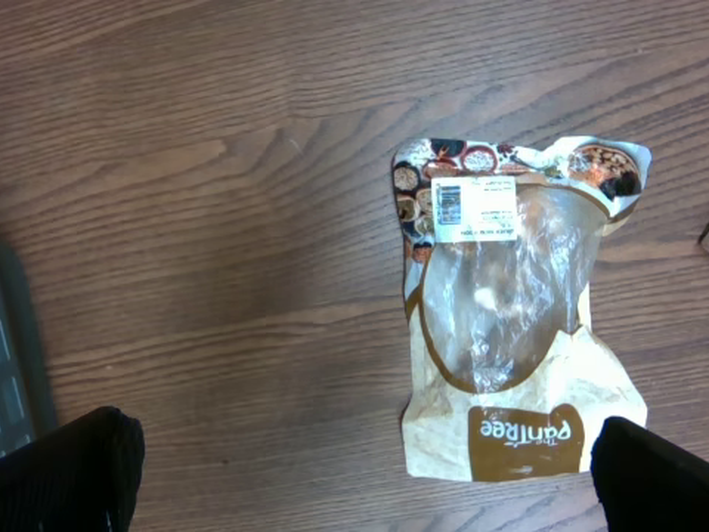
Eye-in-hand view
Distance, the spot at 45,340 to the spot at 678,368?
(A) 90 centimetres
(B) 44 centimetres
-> B
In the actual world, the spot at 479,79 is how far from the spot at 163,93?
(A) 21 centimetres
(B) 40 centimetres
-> A
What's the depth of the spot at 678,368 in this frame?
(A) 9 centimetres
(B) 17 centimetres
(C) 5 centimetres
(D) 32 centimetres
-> D
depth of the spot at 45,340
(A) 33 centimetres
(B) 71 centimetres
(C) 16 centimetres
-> A
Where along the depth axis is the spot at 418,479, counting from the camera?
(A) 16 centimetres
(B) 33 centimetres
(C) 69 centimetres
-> B
